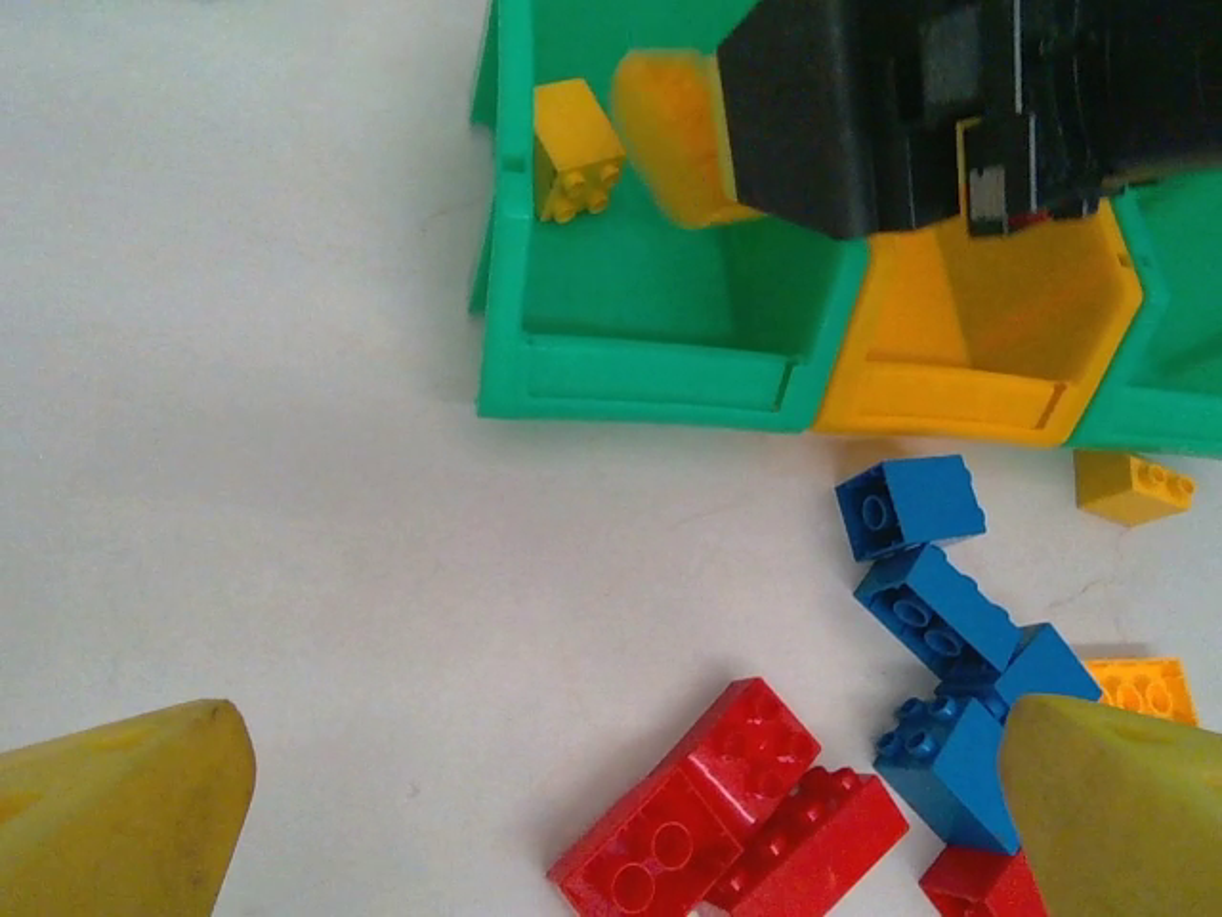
The blue lego at (902, 505) is the target; the vertical direction the large red lego at (837, 826) needs to travel in the image is up.
In order to be centred horizontally, the blue lego at (902, 505) would have to be shifted to the left.
